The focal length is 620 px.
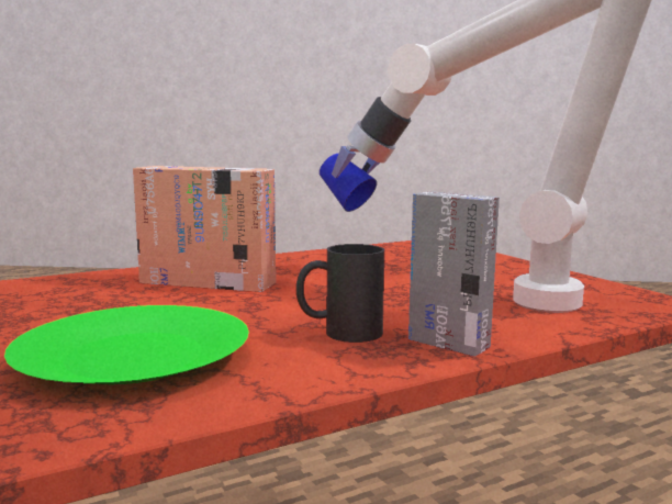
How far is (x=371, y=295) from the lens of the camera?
717mm

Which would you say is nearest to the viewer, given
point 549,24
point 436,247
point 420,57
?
point 436,247

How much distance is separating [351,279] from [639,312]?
0.43 m

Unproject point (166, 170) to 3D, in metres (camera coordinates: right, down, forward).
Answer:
(-0.256, -0.123, 0.942)

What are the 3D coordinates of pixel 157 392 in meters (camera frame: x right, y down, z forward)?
(-0.167, 0.132, 0.584)

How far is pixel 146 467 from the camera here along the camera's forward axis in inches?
19.11

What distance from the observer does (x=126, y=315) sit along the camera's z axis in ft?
2.51

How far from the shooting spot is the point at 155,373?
0.62m

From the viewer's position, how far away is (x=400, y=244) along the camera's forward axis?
4.399 ft

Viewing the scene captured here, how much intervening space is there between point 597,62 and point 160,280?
69.8 cm

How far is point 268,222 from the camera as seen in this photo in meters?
0.95

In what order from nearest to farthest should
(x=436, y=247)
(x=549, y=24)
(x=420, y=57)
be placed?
(x=436, y=247)
(x=549, y=24)
(x=420, y=57)

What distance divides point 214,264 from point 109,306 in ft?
0.55

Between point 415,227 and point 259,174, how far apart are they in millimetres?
298

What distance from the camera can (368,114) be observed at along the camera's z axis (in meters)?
0.99

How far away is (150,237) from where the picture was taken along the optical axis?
3.183ft

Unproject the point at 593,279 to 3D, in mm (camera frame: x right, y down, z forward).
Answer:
(432, 46, 1036)

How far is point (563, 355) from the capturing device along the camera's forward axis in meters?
0.71

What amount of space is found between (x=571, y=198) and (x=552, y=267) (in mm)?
97

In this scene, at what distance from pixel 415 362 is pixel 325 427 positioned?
142 mm

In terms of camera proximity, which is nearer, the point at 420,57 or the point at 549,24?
the point at 549,24
